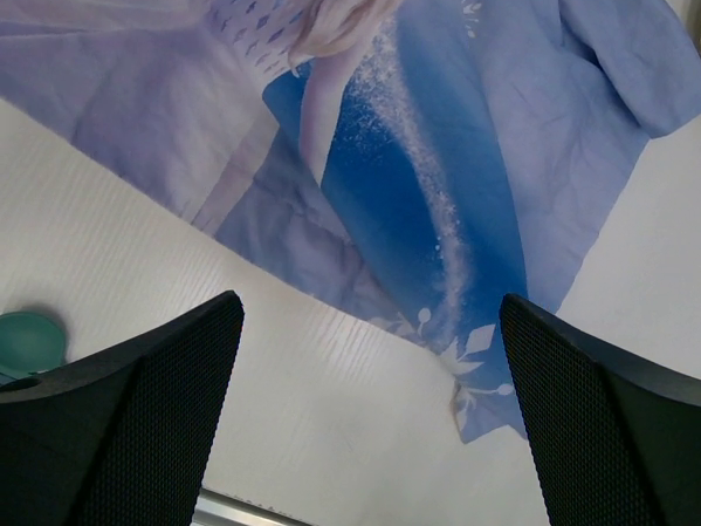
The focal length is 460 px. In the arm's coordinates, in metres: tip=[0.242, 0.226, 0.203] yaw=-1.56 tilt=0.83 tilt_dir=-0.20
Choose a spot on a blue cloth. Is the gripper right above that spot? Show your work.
Blue cloth: pixel (503, 109)
Going straight down, the gripper lands at: (314, 251)
Error right in the picture ~ 0.138 m
Error up in the picture ~ 0.107 m
Picture right, in the arm's axes = (cos(yaw), sin(yaw)) = (cos(-1.56), sin(-1.56)) = (0.011, -1.000)
Picture up, in the arm's axes = (-sin(yaw), cos(yaw)) = (1.000, 0.011)
Move = error right * picture right + error up * picture up = 0.138 * (0.011, -1.000) + 0.107 * (1.000, 0.011) = (0.109, -0.137) m
New position = tip + move = (0.242, 0.226) + (0.109, -0.137) = (0.351, 0.089) m
Distance to move = sqrt(0.109**2 + (-0.137)**2) = 0.175 m
Lined up (within 0.02 m)? 0.175 >= 0.02, so no
